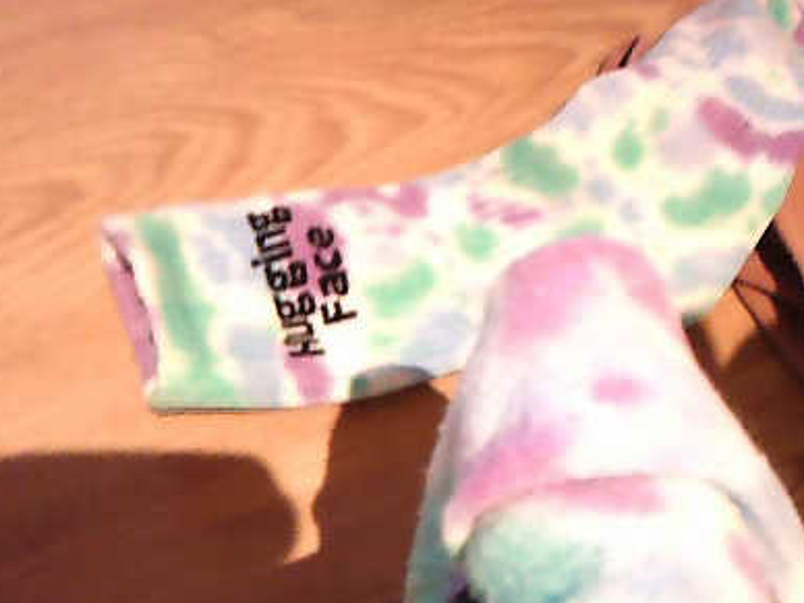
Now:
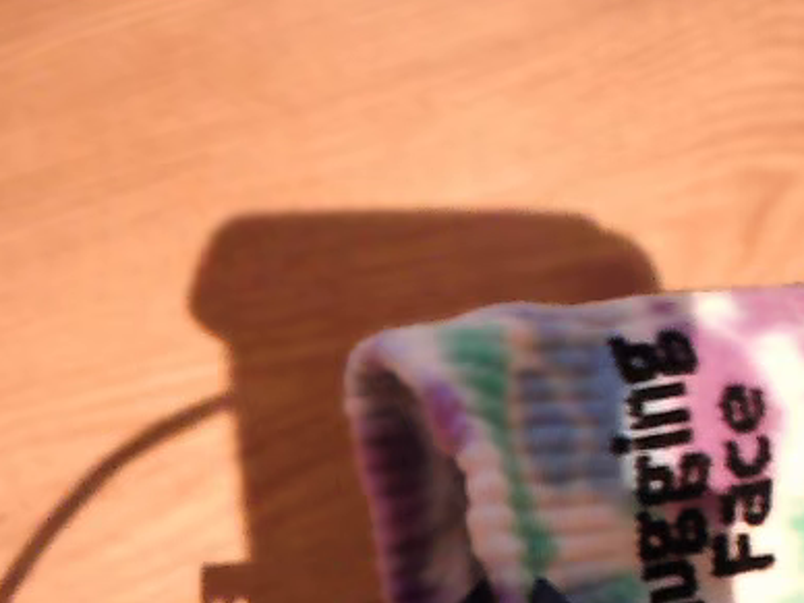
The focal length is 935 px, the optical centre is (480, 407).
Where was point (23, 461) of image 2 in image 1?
out of view
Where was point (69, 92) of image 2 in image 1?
out of view
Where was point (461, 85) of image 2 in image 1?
out of view
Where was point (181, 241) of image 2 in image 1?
out of view
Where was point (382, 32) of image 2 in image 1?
out of view
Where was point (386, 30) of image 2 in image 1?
out of view
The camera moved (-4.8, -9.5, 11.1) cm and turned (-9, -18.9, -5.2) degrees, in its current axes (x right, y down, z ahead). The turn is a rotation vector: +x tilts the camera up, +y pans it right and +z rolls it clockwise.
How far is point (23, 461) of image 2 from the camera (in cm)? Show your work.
In image 1: out of view, so can't triangulate
Estimated depth ~ 18.6 cm
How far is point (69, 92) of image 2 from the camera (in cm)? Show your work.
In image 1: out of view, so can't triangulate
Estimated depth ~ 20.2 cm
